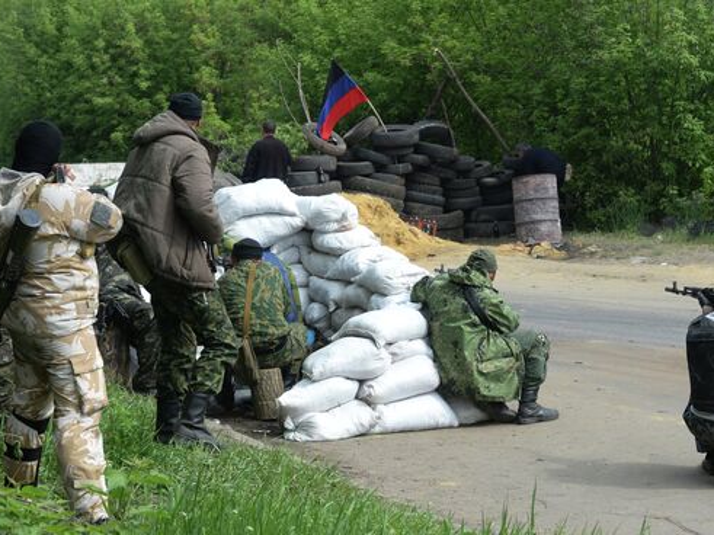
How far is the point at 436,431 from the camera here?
30.7ft

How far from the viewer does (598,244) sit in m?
20.4

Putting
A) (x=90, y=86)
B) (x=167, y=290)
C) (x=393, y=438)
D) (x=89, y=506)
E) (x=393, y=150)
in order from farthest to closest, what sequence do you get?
(x=90, y=86) > (x=393, y=150) > (x=393, y=438) > (x=167, y=290) > (x=89, y=506)

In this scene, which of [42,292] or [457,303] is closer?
[42,292]

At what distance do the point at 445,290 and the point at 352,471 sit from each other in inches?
77.2

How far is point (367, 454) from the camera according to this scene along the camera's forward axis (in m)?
8.66

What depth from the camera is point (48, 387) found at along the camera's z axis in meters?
5.48

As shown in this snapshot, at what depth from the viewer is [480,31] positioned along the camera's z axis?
83.2ft

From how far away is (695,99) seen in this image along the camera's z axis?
21901 mm

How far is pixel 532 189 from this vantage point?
69.7 ft

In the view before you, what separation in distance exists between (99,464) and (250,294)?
4293 mm

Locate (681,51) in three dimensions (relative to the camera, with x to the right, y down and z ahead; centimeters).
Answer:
(489, -325, 2100)

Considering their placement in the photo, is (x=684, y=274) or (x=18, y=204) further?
(x=684, y=274)

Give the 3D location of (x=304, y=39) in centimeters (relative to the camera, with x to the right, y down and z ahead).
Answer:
(-106, -462, 2840)

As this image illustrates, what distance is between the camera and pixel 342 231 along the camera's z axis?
36.6 feet

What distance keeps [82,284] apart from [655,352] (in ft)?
25.1

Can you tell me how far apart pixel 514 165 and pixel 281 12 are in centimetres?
1577

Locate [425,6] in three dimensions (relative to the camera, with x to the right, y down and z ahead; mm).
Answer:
(1249, -4770, 25546)

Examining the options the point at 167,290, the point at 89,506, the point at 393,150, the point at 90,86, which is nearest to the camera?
the point at 89,506

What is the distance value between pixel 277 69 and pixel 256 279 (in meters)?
19.2

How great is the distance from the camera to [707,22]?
21338mm

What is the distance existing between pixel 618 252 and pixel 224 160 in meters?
6.73
